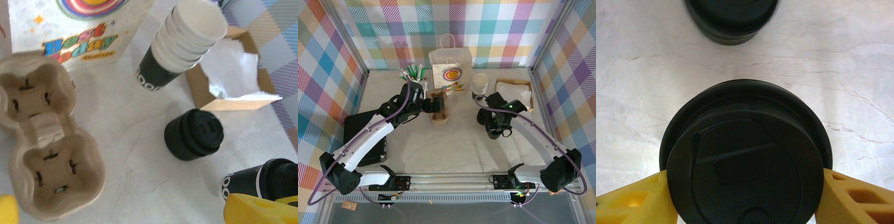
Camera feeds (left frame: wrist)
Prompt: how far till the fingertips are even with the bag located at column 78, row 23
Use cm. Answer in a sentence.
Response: In the gripper's forward direction, the gap from the tips to the bag located at column 78, row 23 measures 26.1cm.

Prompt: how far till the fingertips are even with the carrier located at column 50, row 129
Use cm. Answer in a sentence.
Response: In the gripper's forward direction, the gap from the tips to the carrier located at column 50, row 129 measures 17.7cm.

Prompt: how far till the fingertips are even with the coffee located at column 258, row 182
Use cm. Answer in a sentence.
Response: In the gripper's forward direction, the gap from the tips to the coffee located at column 258, row 182 measures 16.6cm.

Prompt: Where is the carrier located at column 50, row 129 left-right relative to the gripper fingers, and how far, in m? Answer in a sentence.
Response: The sideways correction needed to align the end effector with the carrier located at column 50, row 129 is 0.087m to the left.

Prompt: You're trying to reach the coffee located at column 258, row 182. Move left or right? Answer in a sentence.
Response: Aligning the TCP with the coffee located at column 258, row 182 requires a shift to the right.

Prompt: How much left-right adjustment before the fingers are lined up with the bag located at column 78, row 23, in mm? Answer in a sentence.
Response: The horizontal offset in the image from the tool tip to the bag located at column 78, row 23 is 56mm to the left.

